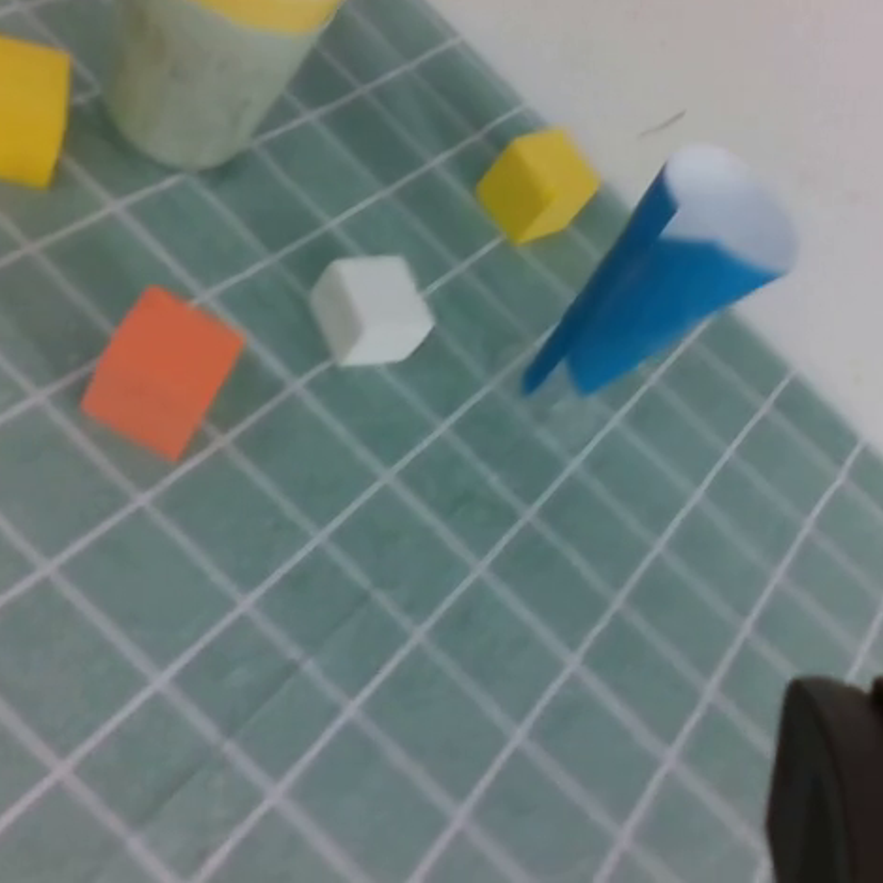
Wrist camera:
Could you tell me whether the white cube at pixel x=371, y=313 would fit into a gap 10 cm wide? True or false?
True
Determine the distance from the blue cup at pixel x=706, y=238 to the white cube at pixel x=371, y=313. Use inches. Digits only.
5.0
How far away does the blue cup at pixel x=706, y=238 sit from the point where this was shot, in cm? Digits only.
38.2
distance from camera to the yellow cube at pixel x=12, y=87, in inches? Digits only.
15.6
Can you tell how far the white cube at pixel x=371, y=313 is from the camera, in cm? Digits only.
43.6
